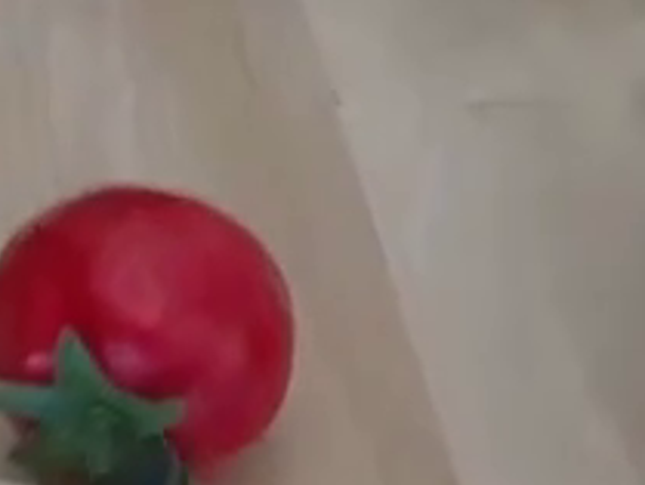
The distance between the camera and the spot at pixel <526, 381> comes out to 27.0cm.
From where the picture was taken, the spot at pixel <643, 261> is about 30.6cm away.
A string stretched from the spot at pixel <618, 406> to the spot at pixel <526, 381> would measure 2.6cm.
